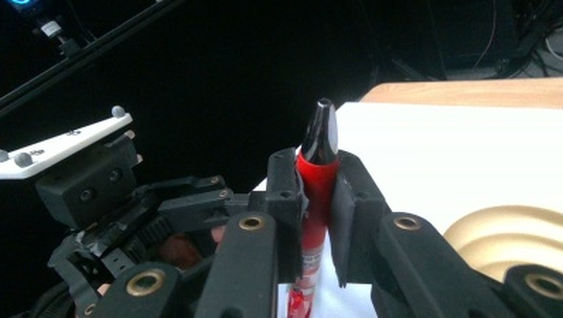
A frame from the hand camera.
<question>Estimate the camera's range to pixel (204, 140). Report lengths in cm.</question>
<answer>Maybe 105.9 cm.</answer>
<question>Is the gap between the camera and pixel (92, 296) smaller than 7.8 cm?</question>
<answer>No</answer>
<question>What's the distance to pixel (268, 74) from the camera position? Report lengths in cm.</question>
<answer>The camera is 114.1 cm from pixel (268, 74).</answer>
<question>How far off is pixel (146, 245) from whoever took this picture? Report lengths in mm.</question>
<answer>I'd say 190 mm.</answer>
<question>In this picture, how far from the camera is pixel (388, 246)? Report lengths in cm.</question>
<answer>That's 6.6 cm.</answer>
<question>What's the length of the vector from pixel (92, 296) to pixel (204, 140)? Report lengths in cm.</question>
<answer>~93.3 cm</answer>
